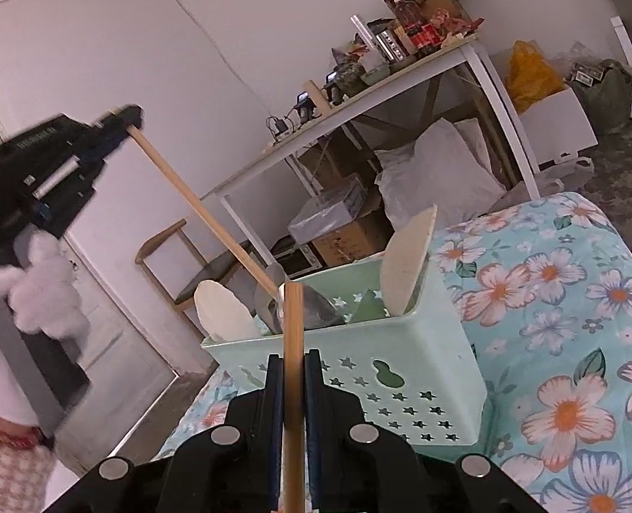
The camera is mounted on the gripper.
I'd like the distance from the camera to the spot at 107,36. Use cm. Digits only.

178

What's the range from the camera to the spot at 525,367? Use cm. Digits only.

23

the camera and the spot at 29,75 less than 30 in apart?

No.

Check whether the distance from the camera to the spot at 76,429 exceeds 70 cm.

Yes.

